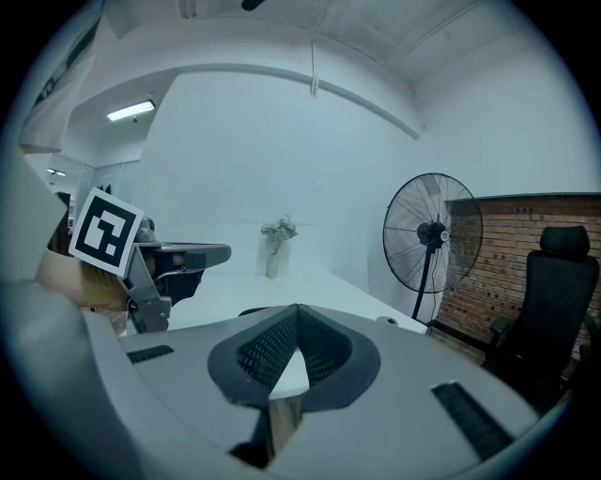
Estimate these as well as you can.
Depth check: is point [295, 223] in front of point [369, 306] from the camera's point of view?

No.

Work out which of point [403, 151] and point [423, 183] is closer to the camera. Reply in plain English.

The nearer one is point [423, 183].

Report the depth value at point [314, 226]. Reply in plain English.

Somewhere near 80.4 centimeters.

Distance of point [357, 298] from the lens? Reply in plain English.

50.9 centimeters, roughly.

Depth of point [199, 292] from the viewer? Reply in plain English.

I'd estimate 45.5 centimeters.

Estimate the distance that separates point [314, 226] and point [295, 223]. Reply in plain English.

Best guess: 11.2 centimeters.

